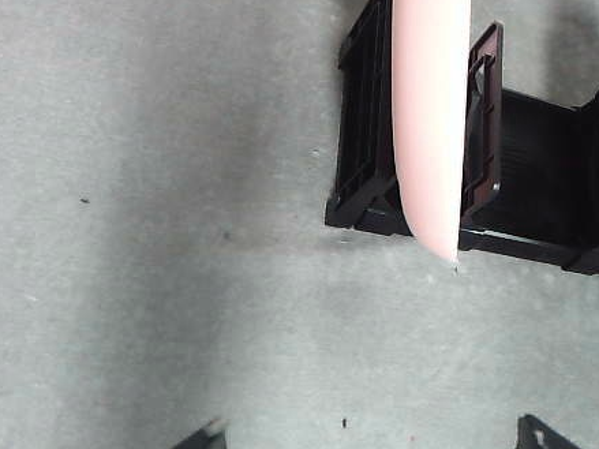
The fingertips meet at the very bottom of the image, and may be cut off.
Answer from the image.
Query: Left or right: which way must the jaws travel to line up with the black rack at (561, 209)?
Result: right
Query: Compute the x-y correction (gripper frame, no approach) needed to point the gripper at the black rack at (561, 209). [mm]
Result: right: 129, down: 28
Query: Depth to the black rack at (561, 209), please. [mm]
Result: 429
